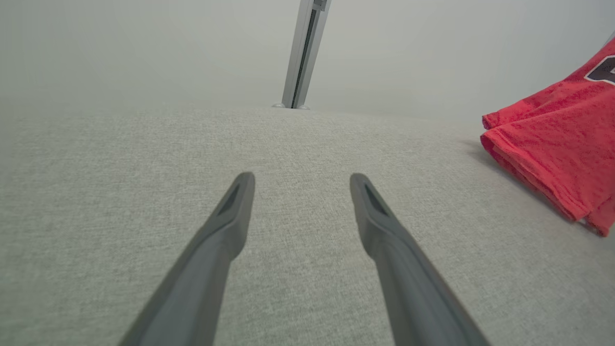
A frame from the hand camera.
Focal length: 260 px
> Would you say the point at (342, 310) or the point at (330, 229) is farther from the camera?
point at (330, 229)
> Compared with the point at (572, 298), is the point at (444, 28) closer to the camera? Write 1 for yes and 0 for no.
0
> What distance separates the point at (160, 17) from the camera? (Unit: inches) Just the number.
18.7
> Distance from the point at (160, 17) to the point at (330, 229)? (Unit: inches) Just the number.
21.2
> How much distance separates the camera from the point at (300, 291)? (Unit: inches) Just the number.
5.8
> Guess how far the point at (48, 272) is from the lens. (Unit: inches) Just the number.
4.9
